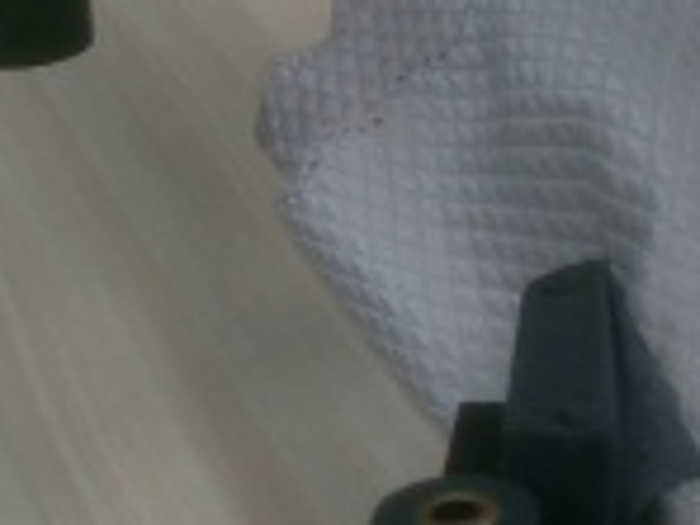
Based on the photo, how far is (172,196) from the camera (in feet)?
0.860

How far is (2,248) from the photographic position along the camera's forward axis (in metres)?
0.263

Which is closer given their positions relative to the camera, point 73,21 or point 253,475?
point 73,21

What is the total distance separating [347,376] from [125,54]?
12.3 cm

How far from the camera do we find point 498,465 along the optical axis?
0.079 metres

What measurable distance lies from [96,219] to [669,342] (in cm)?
19.9

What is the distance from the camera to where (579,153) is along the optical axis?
9.1cm

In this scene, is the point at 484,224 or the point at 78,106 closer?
the point at 484,224

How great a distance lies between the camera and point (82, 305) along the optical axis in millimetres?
248

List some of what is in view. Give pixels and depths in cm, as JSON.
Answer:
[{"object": "crumpled off-white paper towel", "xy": [584, 163], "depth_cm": 9.1}]

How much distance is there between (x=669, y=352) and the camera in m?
0.083

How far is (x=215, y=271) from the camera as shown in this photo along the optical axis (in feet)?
0.804

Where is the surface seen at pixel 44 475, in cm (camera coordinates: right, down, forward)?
(-5.9, 4.3, 22.4)

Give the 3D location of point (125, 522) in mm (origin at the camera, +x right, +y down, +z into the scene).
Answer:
(-42, 51, 213)

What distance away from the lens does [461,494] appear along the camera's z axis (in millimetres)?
70

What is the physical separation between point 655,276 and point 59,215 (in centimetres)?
20.3

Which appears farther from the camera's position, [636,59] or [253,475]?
[253,475]

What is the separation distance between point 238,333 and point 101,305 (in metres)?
0.034
